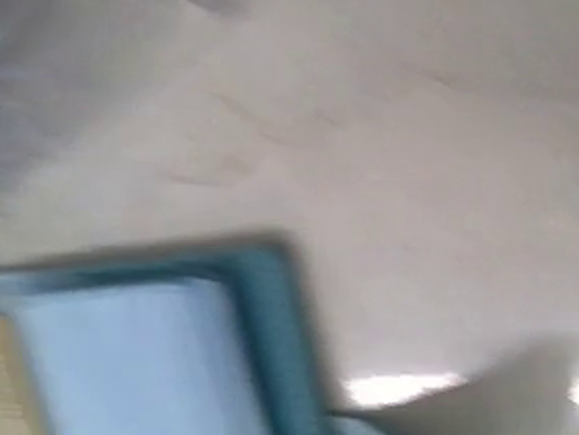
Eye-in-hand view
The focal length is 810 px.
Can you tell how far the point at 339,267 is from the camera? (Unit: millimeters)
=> approx. 168 millimeters
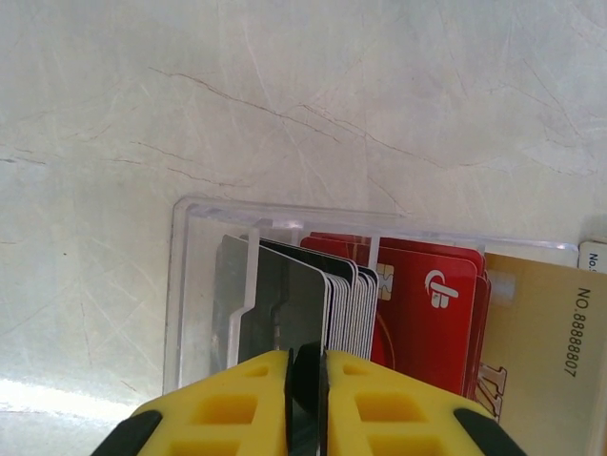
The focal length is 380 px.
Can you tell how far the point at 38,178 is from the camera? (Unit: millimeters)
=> approx. 116 millimeters
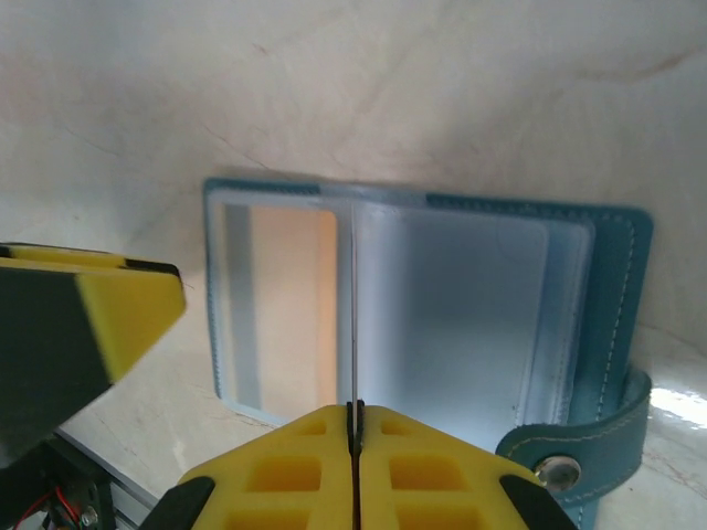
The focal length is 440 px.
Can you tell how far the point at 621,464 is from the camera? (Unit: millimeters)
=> approx. 96 millimeters
